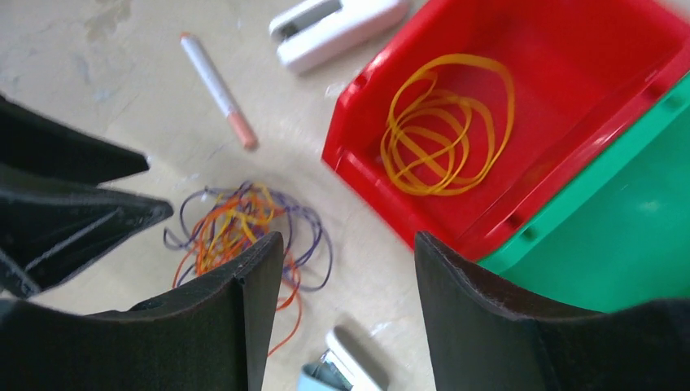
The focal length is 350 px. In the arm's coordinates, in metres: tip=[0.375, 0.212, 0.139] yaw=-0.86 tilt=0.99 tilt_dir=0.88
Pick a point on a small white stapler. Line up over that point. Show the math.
Small white stapler: at (322, 26)
Where the gripper would land: (390, 232)
Error right in the picture ≈ -0.045 m
Error up in the picture ≈ 0.152 m
Picture right, in the arm's axes = (cos(yaw), sin(yaw)) = (cos(-0.86), sin(-0.86)) = (0.652, -0.758)
Picture up, in the arm's axes = (-sin(yaw), cos(yaw)) = (0.758, 0.652)
Move = error right × picture right + error up × picture up = -0.045 × (0.652, -0.758) + 0.152 × (0.758, 0.652) = (0.086, 0.133) m
Goal = tip + move = (0.375, 0.212) + (0.086, 0.133) = (0.461, 0.345) m
Length of the move = √(0.086² + 0.133²) = 0.158 m
Lined up to begin with (within 0.02 m)? 0.158 ≥ 0.02, so no
